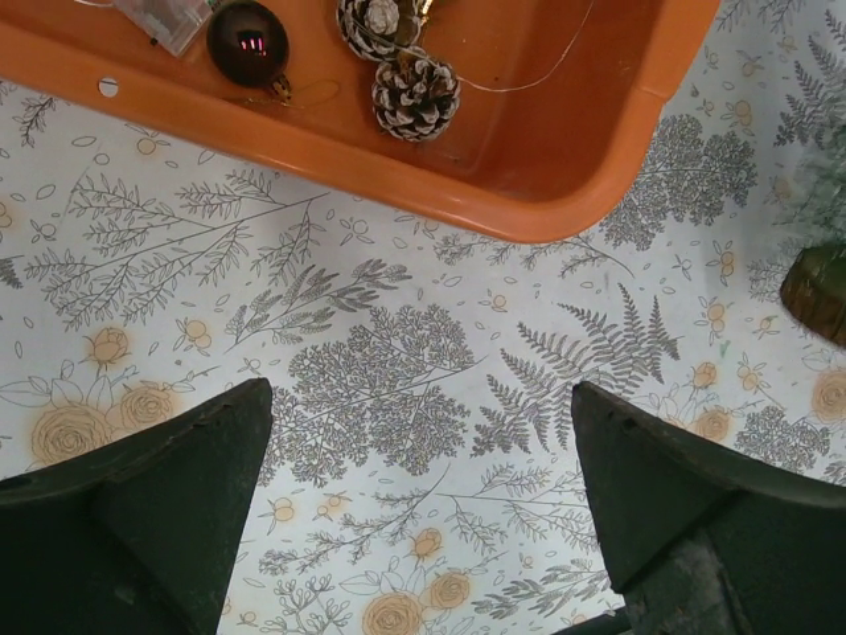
[INFO] lateral gap from the fingertips to the dark ball at x=247, y=39: left by 8 cm
[INFO] the dark ball at x=247, y=39 offset from the gripper tips along pointing direction: 16 cm
[INFO] fingertip-to-tray at x=530, y=164 lateral offset: right by 5 cm
[INFO] claw tip to the frosted pine cone at x=415, y=89 distance: 15 cm
